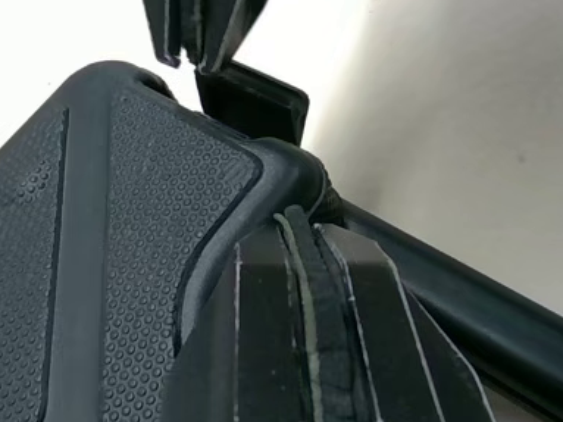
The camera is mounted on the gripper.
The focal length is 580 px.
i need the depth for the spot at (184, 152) 105 millimetres
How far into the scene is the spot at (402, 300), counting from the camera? 69 millimetres
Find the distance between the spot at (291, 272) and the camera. 71 millimetres
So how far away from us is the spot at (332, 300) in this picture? 68 millimetres
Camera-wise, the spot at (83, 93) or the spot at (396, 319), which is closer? the spot at (396, 319)
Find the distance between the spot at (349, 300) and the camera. 67 millimetres
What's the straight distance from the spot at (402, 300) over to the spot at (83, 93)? 84 millimetres
